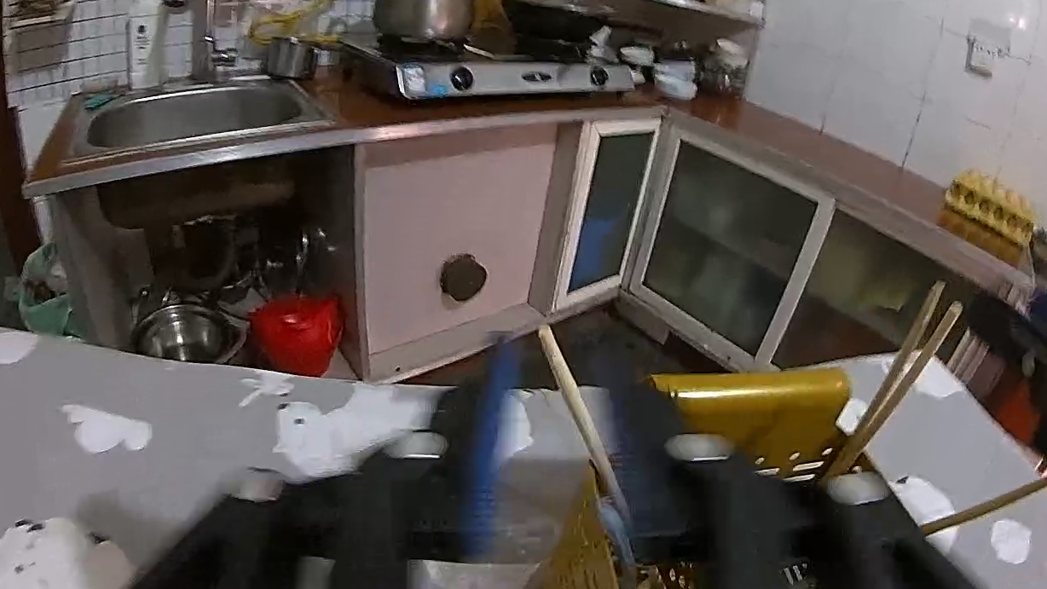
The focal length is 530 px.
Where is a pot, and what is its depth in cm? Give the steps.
Pixel: (552, 15)
Edges: (503, 10), (608, 21)
Size in pixels = sqrt((608 - 503)**2 + (21 - 10)**2) = 106 px
True size ~ 28.3 cm
Depth = focal length * true size / size in pixels = 530 * 28.3 / 106 = 141.5 cm
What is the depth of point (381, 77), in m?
1.033
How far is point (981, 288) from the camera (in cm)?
90.2
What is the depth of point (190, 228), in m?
1.121
